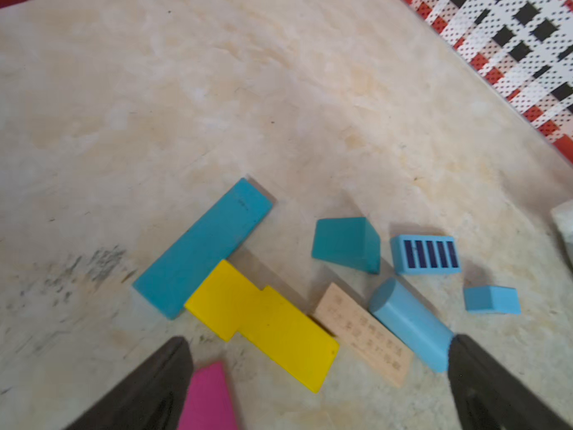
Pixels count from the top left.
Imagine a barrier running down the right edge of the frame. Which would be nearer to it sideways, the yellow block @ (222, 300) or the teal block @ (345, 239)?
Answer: the teal block
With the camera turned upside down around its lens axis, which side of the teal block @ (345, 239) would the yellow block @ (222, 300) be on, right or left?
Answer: right
